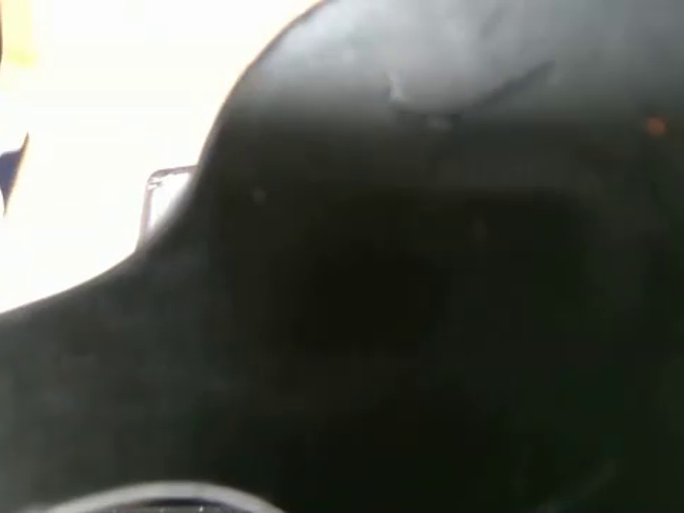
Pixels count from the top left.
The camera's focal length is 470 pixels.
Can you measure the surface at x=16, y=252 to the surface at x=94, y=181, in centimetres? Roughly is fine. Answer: Looks like 9 centimetres.
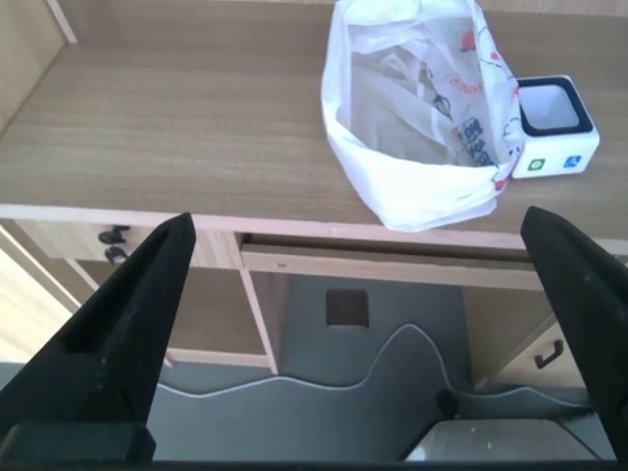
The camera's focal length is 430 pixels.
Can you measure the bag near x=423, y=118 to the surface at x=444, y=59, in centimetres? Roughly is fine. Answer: Looks like 9 centimetres.
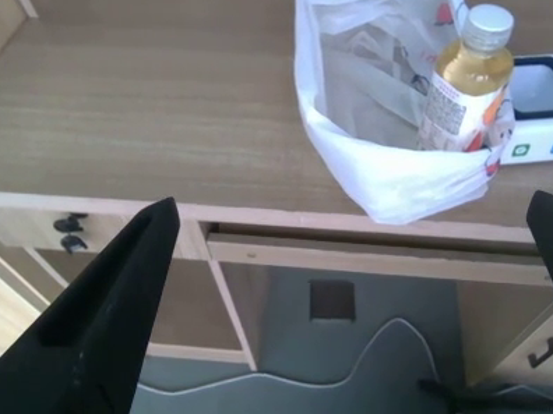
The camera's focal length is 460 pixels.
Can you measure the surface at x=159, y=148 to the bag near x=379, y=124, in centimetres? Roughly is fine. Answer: Looks like 24 centimetres.
